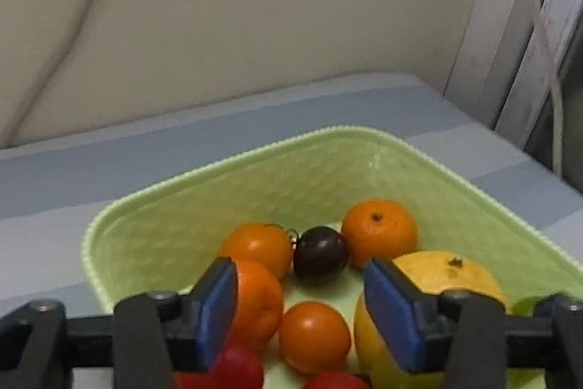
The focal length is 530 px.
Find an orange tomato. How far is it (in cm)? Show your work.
Position in the image: (313, 336)
Opposite edges: (276, 347), (350, 329)
Size in pixels = √((350 - 276)² + (347 - 329)²) = 76 px
Actual size ≈ 2.8 cm
Distance from the camera = focal length × actual size / size in pixels = 530 × 2.8 / 76 = 19.5 cm
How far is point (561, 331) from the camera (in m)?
0.08
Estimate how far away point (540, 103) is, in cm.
50.3
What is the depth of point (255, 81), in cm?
40.1
